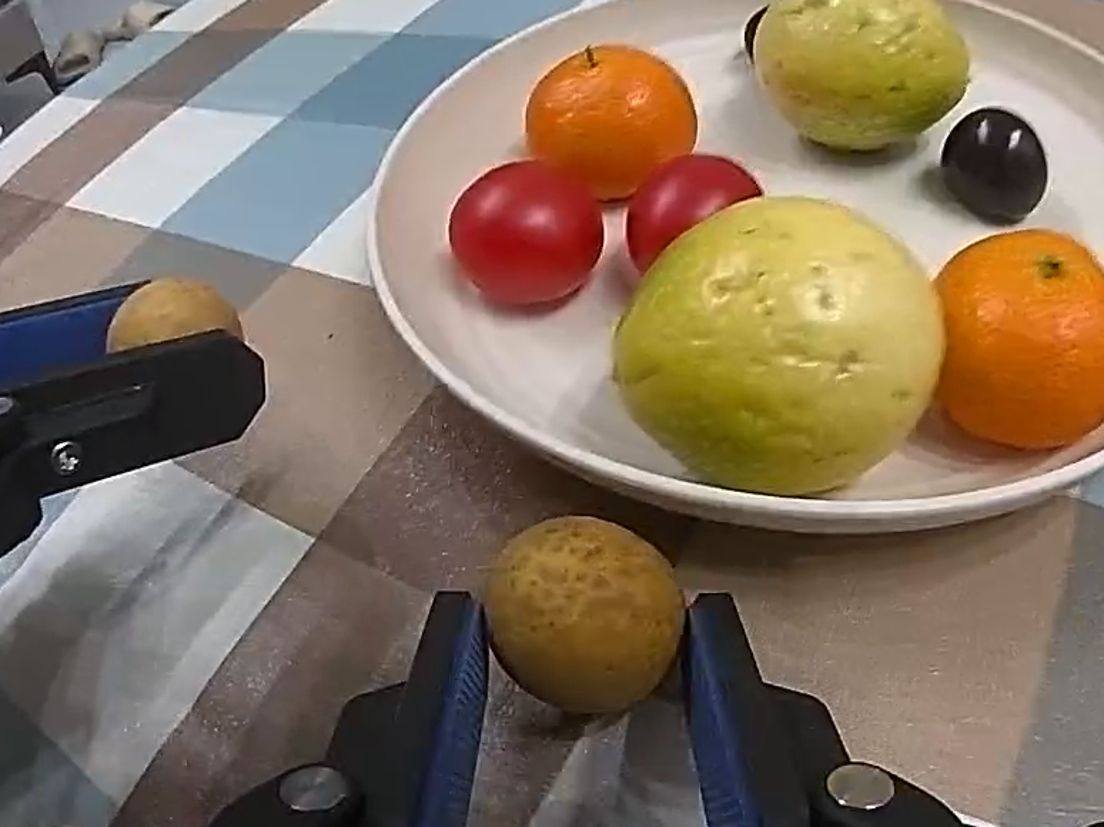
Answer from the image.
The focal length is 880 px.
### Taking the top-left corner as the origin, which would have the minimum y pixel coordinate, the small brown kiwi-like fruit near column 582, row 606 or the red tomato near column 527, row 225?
the red tomato

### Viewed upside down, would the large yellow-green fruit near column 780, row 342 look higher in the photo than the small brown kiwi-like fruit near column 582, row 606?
no

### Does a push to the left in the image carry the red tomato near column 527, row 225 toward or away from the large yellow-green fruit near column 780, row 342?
away from

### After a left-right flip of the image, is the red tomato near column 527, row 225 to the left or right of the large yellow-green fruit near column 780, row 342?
right

